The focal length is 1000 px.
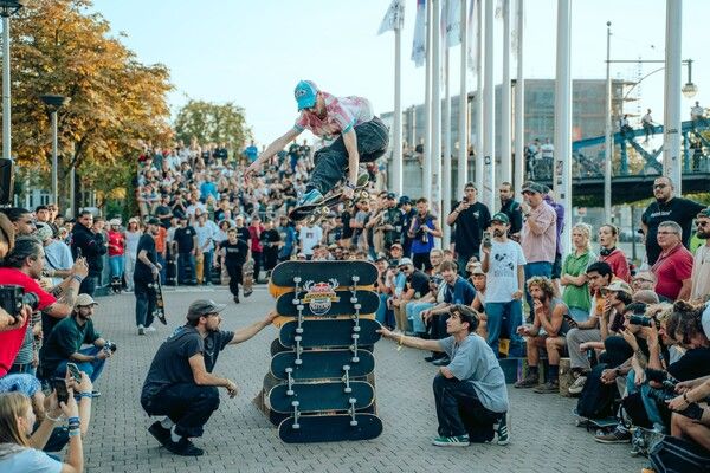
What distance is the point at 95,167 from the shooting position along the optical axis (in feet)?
209

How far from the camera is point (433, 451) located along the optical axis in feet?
33.9

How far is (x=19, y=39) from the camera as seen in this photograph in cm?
4253

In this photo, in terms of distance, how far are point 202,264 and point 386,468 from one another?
75.4 ft

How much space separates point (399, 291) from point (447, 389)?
9997 mm

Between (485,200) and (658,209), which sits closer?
(658,209)

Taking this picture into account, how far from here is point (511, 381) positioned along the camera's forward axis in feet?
47.3

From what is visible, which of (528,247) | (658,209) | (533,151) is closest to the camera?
(658,209)

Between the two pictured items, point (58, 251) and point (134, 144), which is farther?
point (134, 144)

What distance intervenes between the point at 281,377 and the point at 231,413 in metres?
1.79

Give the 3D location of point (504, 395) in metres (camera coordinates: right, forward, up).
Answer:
(1.59, 10.64, -1.69)

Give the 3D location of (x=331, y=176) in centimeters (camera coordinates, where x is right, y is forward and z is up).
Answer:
(-23, 993, 59)

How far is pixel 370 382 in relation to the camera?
38.9 feet

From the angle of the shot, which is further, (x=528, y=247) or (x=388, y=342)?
(x=388, y=342)

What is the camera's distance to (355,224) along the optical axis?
23188 millimetres

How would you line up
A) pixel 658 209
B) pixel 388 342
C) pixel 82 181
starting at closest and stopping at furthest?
pixel 658 209 → pixel 388 342 → pixel 82 181

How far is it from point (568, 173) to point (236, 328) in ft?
24.7

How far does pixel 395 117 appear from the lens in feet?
116

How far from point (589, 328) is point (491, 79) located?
50.0 ft

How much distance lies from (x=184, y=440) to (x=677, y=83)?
9415 mm

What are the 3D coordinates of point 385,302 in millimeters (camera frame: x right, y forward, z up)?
(653, 21625, -1421)

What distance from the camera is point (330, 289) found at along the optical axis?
11.2 meters

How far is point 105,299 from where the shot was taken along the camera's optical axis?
2755cm
